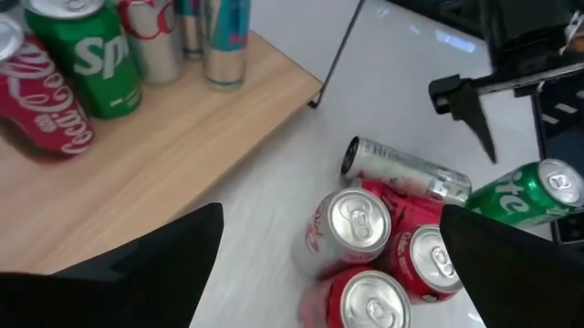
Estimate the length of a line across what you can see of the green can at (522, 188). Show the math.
True size: about 6.5 cm
Edges: (515, 168), (536, 225)
Size in pixels = sqrt((536 - 515)^2 + (225 - 168)^2) = 61 px
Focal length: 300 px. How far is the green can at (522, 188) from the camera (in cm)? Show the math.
Depth = focal length * true size / size in pixels = 300 * 6.5 / 61 = 32.0 cm
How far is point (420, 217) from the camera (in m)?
0.319
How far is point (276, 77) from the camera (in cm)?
39.7
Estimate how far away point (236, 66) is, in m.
0.339
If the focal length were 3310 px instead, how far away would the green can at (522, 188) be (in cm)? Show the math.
Depth = focal length * true size / size in pixels = 3310 * 6.5 / 61 = 352.7 cm
